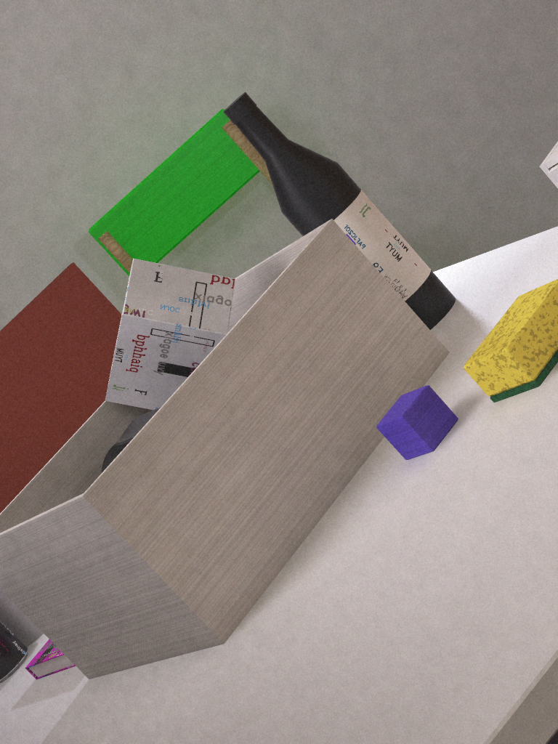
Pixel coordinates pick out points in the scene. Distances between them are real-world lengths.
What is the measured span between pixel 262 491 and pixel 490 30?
9.697 feet

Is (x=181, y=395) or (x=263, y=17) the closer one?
(x=181, y=395)

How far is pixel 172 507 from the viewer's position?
4.535 feet

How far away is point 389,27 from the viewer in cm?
415.9

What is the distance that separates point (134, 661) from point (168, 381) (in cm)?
28.2

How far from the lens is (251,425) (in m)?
1.444

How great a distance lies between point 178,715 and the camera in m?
1.314

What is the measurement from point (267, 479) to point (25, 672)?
1.625 ft

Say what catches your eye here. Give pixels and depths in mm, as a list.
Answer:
- cube (417,423): 1375 mm
- box (166,330): 1560 mm

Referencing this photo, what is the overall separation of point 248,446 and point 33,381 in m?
1.275

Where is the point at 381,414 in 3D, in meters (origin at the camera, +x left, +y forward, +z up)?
(-0.093, 1.521, -0.039)

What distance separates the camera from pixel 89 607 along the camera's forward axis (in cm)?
147.7

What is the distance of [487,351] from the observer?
52.74 inches

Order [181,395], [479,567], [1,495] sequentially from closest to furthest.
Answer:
[479,567]
[181,395]
[1,495]

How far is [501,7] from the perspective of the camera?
4169 millimetres

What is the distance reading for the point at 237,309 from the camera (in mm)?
1722

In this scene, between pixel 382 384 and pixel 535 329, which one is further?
pixel 382 384

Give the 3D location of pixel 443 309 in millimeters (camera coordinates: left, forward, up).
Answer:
(-167, 1705, 63)
